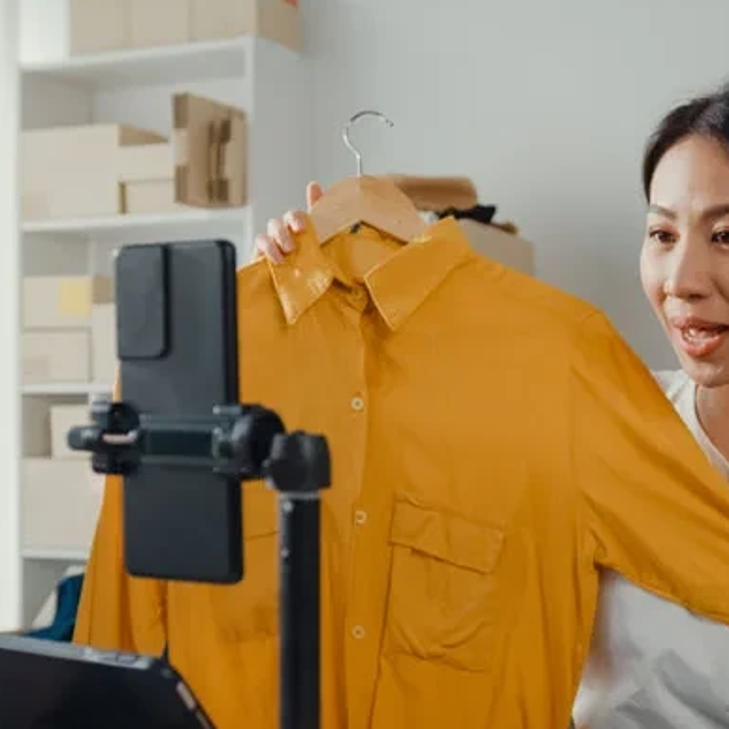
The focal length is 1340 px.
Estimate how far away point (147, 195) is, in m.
3.604
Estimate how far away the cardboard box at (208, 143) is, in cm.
358.6
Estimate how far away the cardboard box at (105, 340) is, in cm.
360.7
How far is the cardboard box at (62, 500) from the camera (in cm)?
366.6
